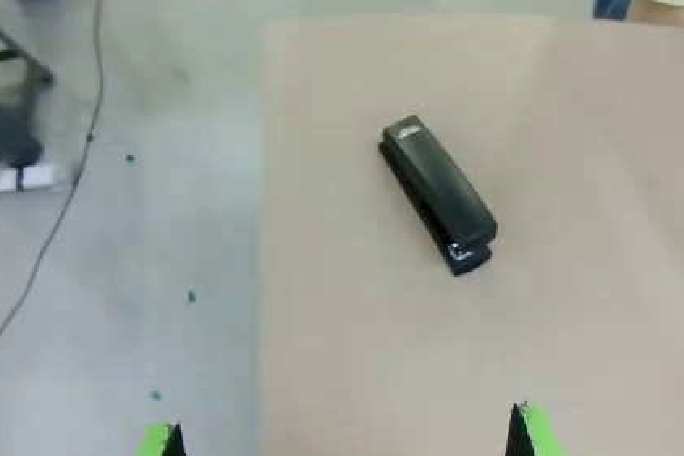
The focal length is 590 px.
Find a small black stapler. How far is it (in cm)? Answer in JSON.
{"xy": [451, 209], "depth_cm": 38.5}
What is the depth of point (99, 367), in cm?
134.0
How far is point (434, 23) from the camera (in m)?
0.489
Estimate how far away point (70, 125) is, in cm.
154.1
